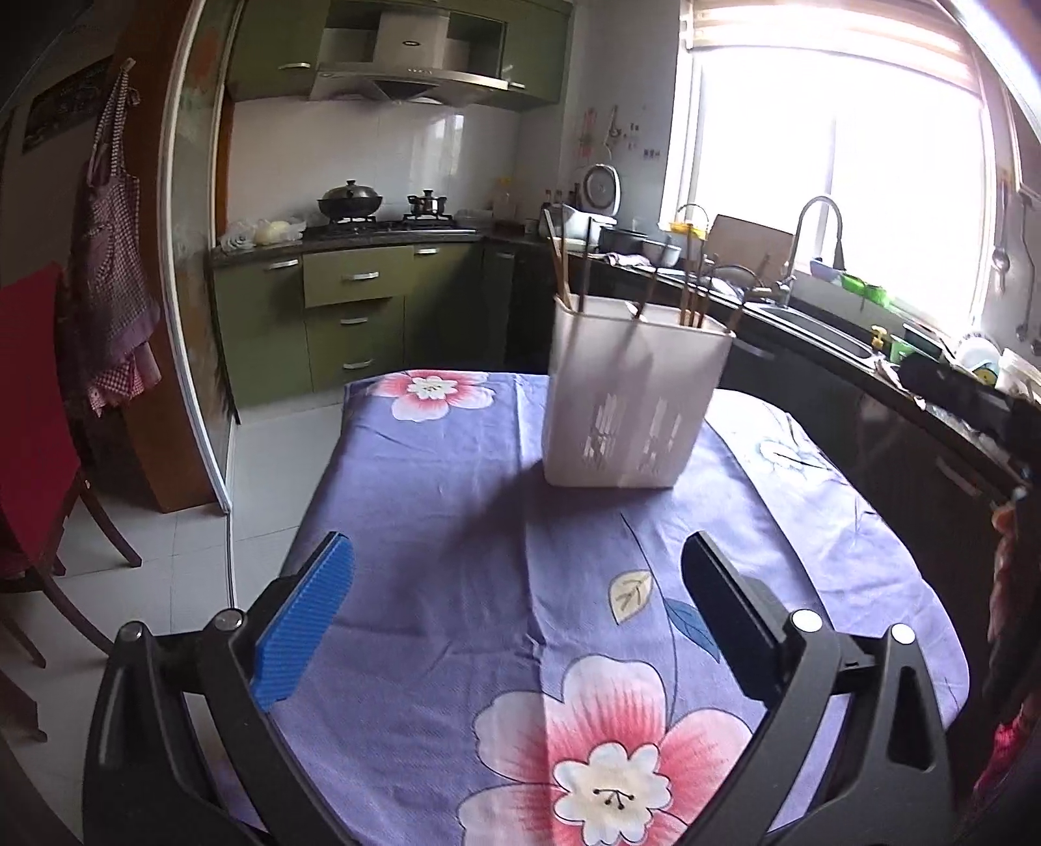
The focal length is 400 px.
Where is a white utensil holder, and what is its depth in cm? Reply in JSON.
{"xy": [630, 386], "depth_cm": 30.0}
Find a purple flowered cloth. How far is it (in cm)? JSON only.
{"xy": [518, 671], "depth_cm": 20.3}
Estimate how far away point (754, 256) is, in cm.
121.0
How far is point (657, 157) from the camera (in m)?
1.460
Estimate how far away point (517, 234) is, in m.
1.882
